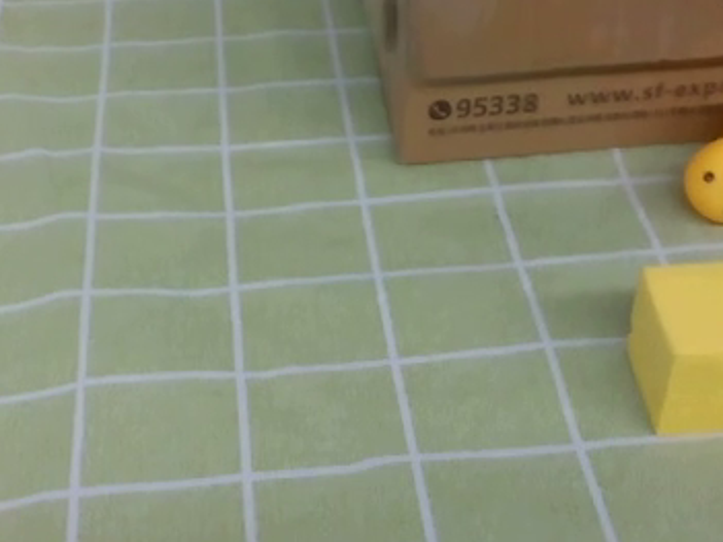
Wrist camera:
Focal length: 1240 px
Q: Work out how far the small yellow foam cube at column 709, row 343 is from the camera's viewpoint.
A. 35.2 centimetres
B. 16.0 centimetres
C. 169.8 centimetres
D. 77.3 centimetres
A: A
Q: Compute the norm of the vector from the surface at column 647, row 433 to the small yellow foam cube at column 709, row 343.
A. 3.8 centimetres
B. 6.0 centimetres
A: A
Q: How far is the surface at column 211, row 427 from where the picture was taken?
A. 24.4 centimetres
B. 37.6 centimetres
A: B
